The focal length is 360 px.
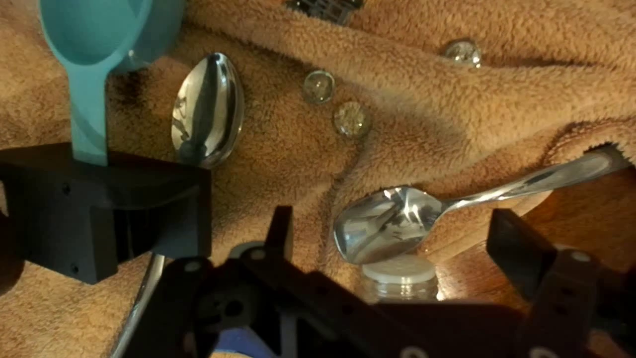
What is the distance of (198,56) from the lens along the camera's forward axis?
19.9 centimetres

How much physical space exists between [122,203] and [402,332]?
113 millimetres

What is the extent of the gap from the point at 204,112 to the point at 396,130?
0.101 meters

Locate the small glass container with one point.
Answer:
(399, 271)

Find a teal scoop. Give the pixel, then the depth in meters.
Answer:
[95,34], 0.167 meters

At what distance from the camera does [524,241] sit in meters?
0.130

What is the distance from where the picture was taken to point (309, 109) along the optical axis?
207 millimetres

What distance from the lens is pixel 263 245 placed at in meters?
0.120

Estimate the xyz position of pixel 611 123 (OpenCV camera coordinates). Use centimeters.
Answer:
(15.8, -3.1, 19.8)

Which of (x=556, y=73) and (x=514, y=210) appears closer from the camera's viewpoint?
(x=556, y=73)

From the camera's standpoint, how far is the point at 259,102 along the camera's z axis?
203 millimetres

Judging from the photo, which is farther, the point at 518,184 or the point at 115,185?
the point at 518,184

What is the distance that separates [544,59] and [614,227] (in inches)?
4.35

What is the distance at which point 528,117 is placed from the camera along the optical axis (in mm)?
173

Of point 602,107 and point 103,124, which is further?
point 602,107

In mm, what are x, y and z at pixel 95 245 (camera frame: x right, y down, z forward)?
(-91, 26, 147)

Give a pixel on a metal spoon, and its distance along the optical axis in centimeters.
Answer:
(390, 224), 19.1 centimeters

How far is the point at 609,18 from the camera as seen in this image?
180 millimetres

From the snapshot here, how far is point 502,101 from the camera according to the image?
16.9 centimetres

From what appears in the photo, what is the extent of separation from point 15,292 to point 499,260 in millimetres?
263
